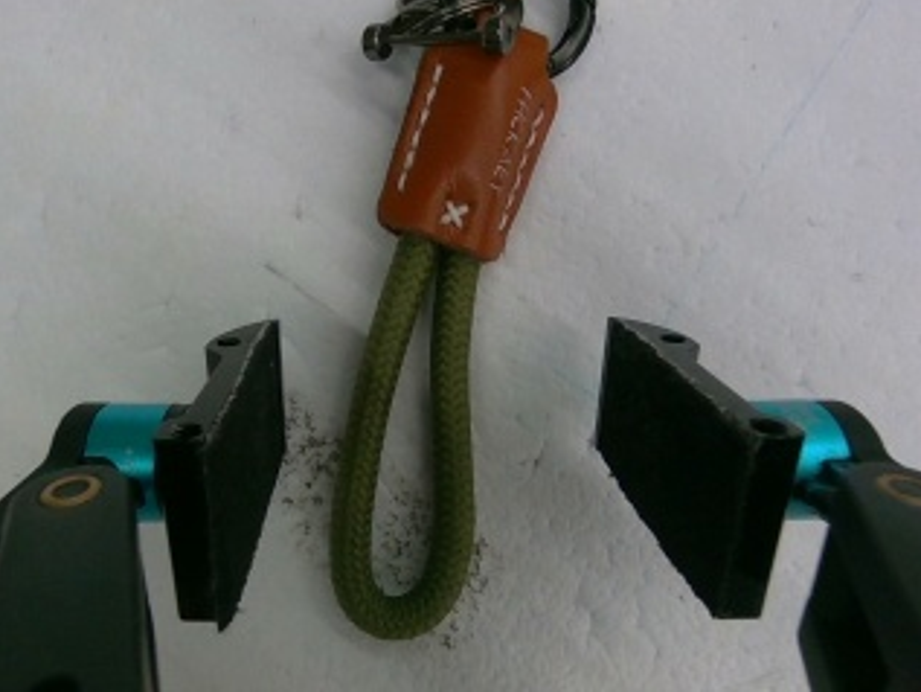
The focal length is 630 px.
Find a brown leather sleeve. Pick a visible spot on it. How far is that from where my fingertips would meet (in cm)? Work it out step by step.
Where the fingertips would meet: pixel (427, 390), depth ≈ 11.2 cm
Brown leather sleeve: pixel (483, 106), depth ≈ 9.9 cm
Forward = object depth - fingertip depth = 9.9 - 11.2 = -1.3 cm
Right of the fingertips ≈ 0.8 cm
Down from the fingertips ≈ -4.6 cm
Distance = sqrt(forward^2 + right^2 + down^2) = sqrt((-1.3)^2 + 0.8^2 + (-4.6)^2) = 4.8 cm
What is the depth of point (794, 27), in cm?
11.1
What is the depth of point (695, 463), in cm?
7.2
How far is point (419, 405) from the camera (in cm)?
11.3
